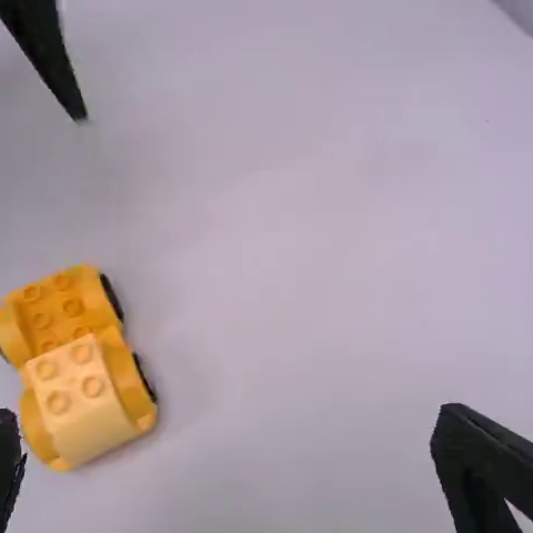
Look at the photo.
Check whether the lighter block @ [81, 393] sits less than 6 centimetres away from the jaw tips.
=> nope
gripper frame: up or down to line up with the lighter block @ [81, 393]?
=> down
